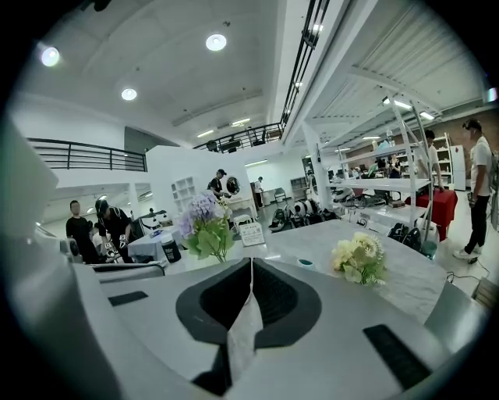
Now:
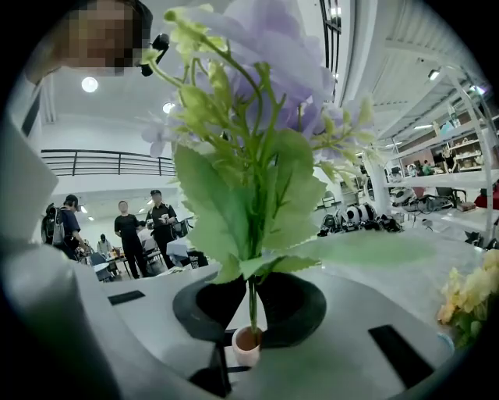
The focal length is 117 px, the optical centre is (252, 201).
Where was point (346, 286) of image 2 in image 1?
[279, 253]
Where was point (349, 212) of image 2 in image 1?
[296, 207]
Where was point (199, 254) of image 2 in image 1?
[173, 246]
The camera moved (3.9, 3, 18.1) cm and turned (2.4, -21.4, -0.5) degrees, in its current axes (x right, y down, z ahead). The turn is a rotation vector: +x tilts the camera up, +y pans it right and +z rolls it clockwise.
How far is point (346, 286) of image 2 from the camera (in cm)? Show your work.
In image 1: (279, 253)
Lens distortion: too large to triangulate
Depth ≈ 21.2 cm
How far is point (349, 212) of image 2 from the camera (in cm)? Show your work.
In image 1: (296, 207)
Lens distortion: too large to triangulate
Depth ≈ 211.5 cm
